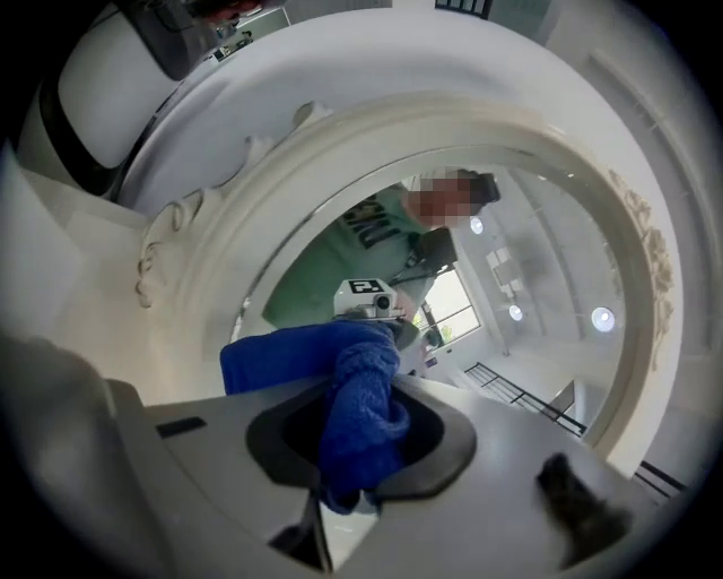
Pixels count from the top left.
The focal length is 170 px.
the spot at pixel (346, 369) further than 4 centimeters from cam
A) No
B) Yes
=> B)
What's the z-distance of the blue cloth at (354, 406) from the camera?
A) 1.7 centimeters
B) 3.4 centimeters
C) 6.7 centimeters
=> C)
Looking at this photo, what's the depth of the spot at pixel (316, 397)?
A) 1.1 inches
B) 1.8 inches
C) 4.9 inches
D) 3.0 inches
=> D)
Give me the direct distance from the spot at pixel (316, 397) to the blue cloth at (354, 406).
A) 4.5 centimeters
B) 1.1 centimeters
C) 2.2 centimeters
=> C)
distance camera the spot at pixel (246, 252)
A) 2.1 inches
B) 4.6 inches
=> B)
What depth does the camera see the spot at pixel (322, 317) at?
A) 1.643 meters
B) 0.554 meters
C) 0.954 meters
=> B)
